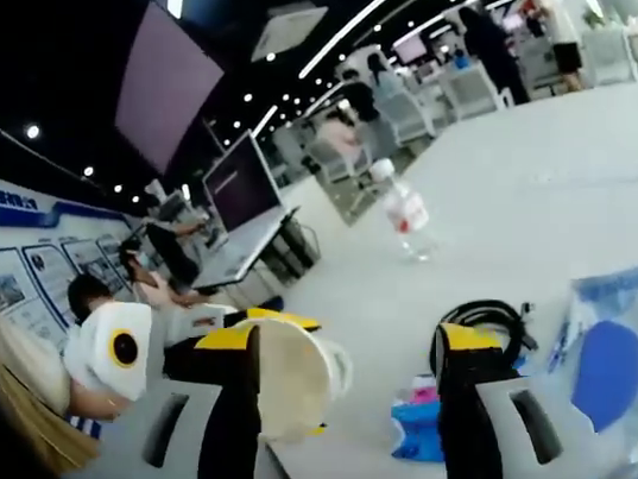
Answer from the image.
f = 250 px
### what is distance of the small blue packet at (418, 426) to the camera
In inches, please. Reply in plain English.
Looking through the camera, the small blue packet at (418, 426) is about 6.5 inches away.

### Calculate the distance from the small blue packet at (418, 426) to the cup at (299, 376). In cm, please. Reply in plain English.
The cup at (299, 376) lies at a distance from the small blue packet at (418, 426) of about 13.8 centimeters.

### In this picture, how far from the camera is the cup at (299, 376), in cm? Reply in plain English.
The cup at (299, 376) has a depth from the camera of 12.4 centimeters.

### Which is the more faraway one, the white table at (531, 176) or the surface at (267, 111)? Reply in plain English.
Of the white table at (531, 176) and the surface at (267, 111), the more distant from the viewpoint is the surface at (267, 111).

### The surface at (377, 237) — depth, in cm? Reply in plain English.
Along the camera's viewing axis, the surface at (377, 237) is 55.5 centimeters out.

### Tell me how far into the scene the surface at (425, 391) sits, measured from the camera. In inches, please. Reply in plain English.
Measured from the camera, the surface at (425, 391) is 8.3 inches away.

